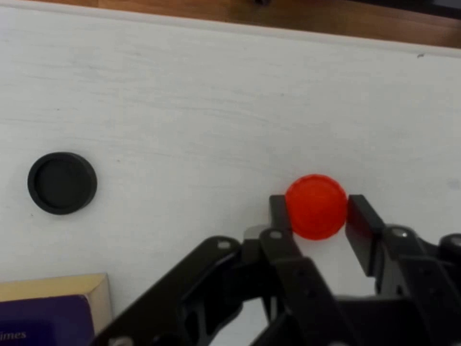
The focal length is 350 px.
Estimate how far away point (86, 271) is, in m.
0.187
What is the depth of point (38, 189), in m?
0.178
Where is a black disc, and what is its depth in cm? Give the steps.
Position in the image: (61, 183)
Endpoints: (62, 152), (62, 215)
Size in pixels = 215 - 152 = 63 px
Actual size: about 3.2 cm
Depth = focal length * actual size / size in pixels = 350 * 3.2 / 63 = 17.8 cm
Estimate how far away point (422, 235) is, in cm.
18.8
